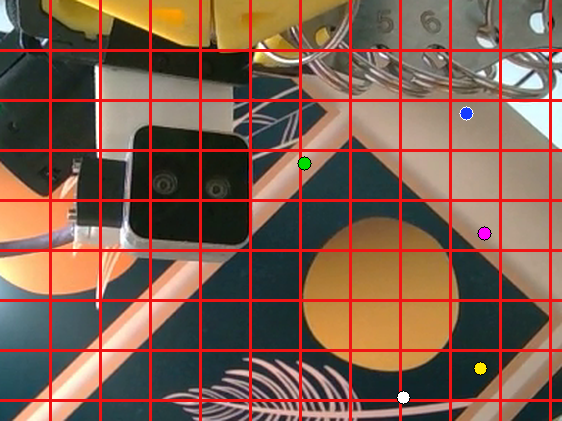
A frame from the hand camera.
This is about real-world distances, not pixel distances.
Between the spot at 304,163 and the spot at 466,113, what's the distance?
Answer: 197 millimeters
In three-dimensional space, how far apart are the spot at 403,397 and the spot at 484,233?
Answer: 211 millimeters
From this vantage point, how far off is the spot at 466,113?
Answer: 686 millimeters
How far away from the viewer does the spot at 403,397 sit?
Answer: 647 millimeters
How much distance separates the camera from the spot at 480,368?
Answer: 656 millimeters
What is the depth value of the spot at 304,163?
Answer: 693 millimeters
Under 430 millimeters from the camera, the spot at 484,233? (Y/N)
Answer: N
